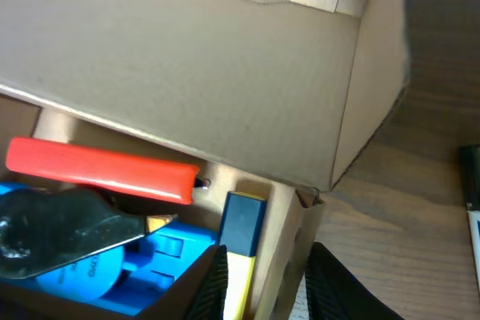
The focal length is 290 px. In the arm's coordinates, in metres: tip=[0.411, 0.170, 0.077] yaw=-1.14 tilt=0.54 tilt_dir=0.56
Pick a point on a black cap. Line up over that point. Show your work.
Black cap: pixel (476, 164)
Spot straight below the gripper: (274, 230)
Offset right in the picture ≈ 0.116 m
Offset up in the picture ≈ 0.039 m
Picture right, in the arm's axes = (cos(yaw), sin(yaw)) = (cos(-1.14), sin(-1.14)) = (0.418, -0.909)
Picture up, in the arm's axes = (-sin(yaw), cos(yaw)) = (0.909, 0.418)
Move = offset right × picture right + offset up × picture up = 0.116 × (0.418, -0.909) + 0.039 × (0.909, 0.418) = (0.084, -0.089) m
New position = tip + move = (0.411, 0.170) + (0.084, -0.089) = (0.495, 0.081) m
Length of the move = √(0.084² + (-0.089)²) = 0.122 m
Lined up before moving (within 0.02 m)? 0.122 ≥ 0.02, so no
